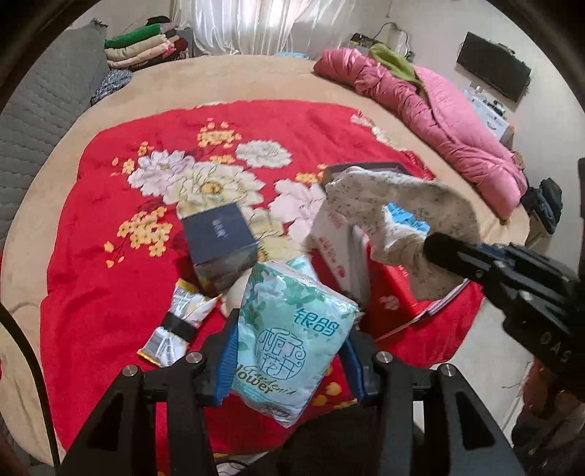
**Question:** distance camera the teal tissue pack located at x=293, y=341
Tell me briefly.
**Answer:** Its depth is about 9 cm.

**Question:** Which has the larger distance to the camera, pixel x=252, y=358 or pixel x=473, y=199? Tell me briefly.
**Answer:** Pixel x=473, y=199 is further away.

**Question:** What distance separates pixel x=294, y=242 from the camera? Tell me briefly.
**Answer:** Maybe 31 cm.

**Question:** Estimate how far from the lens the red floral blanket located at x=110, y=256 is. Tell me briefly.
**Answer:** About 25 cm from the camera.

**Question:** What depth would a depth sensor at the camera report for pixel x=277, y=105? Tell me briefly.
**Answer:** 55 cm or so.

